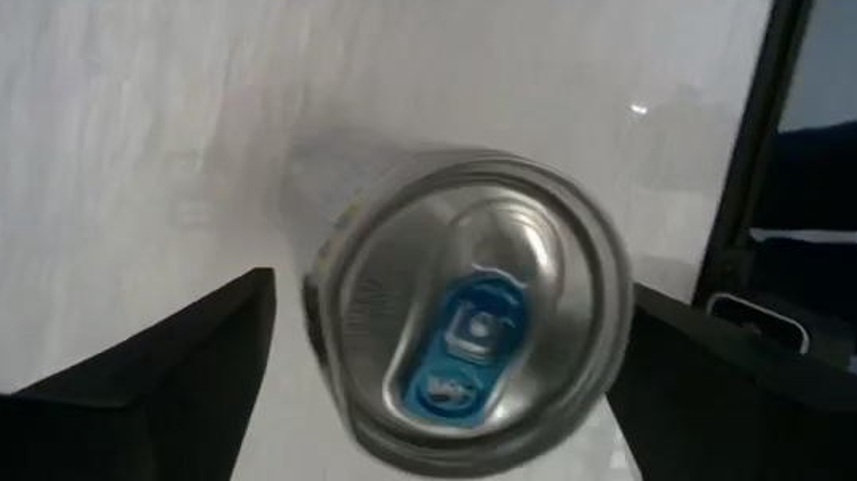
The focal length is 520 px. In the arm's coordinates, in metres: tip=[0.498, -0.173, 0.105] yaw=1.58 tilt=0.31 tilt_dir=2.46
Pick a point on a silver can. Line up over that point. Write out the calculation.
Silver can: at (467, 288)
Spot straight below the gripper: (421, 288)
Gap right in the picture ≈ 0.001 m
Gap up in the picture ≈ 0.006 m
Picture right, in the arm's axes = (cos(yaw), sin(yaw)) = (cos(1.58), sin(1.58)) = (-0.009, 1.000)
Picture up, in the arm's axes = (-sin(yaw), cos(yaw)) = (-1.000, -0.009)
Move = gap right * picture right + gap up * picture up = 0.001 * (-0.009, 1.000) + 0.006 * (-1.000, -0.009) = (-0.006, 0.001) m
Target = tip + move = (0.498, -0.173) + (-0.006, 0.001) = (0.492, -0.172) m
Length of the move = sqrt((-0.006)^2 + 0.001^2) = 0.006 m
Lined up to begin with (within 0.02 m)? 0.006 < 0.02, so yes
